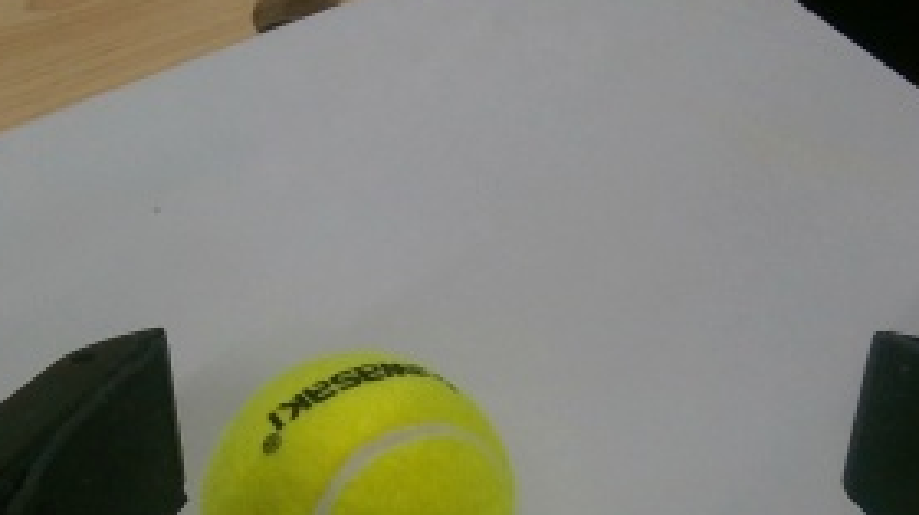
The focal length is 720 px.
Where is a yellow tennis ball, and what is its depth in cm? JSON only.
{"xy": [359, 513], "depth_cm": 12.7}
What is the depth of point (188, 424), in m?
0.19
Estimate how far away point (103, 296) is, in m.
0.21
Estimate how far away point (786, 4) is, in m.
0.39
